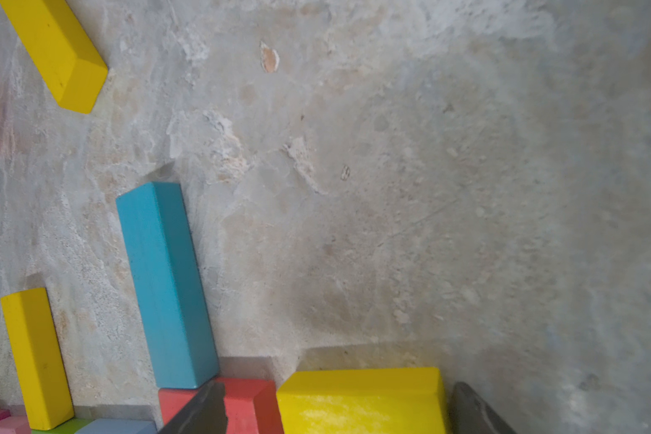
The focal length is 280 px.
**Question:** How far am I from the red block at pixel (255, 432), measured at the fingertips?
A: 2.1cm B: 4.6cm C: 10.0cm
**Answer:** B

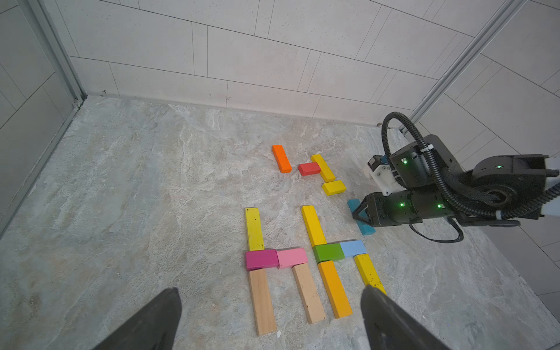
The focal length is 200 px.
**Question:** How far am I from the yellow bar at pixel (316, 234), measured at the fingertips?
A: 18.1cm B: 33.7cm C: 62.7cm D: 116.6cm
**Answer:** B

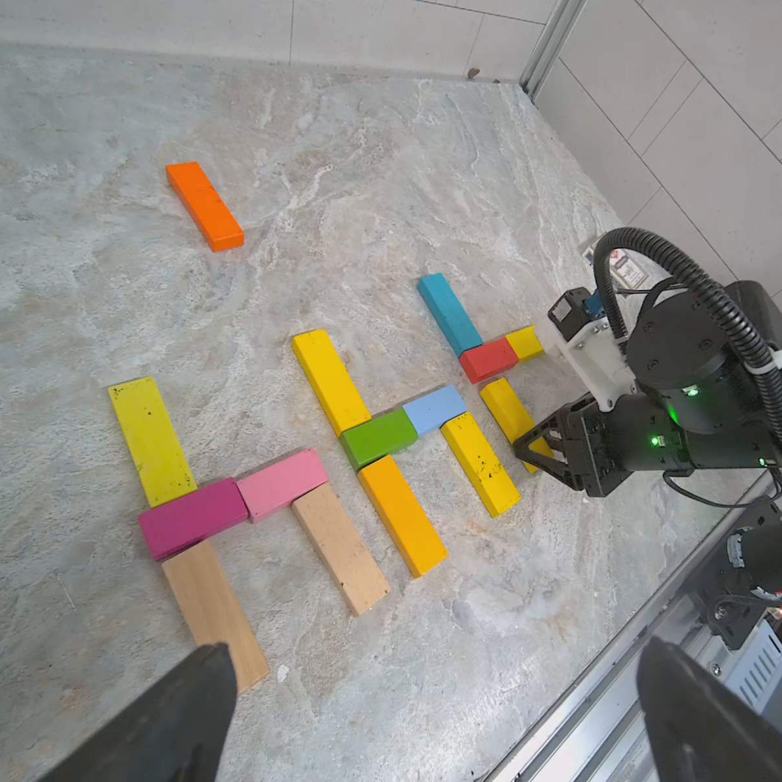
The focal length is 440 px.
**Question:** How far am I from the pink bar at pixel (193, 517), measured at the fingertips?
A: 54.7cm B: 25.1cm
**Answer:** B

